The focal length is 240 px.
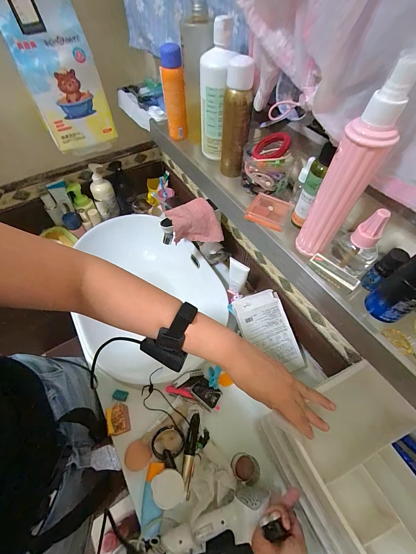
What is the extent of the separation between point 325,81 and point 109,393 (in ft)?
2.25

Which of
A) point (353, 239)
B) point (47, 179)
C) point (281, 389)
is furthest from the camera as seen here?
point (47, 179)

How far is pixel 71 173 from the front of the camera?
76.4 cm

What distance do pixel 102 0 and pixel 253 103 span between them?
0.57 meters

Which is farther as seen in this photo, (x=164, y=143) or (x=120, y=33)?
(x=120, y=33)

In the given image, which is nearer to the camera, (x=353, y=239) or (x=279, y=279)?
(x=353, y=239)

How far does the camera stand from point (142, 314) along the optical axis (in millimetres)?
323

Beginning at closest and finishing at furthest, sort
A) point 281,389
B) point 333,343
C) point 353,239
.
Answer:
point 353,239, point 281,389, point 333,343

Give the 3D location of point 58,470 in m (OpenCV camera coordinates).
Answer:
(-0.210, 0.272, 0.340)

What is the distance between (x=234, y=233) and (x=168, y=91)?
35.9 centimetres

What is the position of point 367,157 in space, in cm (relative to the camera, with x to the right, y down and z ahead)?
(14.2, -10.7, 21.6)

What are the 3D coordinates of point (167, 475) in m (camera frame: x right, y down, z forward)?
(-0.080, 0.390, 0.475)

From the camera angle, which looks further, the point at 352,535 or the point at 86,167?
the point at 86,167

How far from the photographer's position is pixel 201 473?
48.7 centimetres

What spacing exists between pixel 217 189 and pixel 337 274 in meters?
0.25

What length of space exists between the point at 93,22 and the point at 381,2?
0.80m

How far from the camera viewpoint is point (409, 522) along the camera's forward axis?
1.056ft

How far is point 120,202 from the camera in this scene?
884 millimetres

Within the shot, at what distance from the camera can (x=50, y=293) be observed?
289 millimetres

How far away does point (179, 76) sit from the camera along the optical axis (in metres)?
0.43

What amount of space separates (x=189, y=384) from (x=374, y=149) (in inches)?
22.61

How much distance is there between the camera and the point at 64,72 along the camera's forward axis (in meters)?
0.54

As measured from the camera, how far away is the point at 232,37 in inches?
14.66
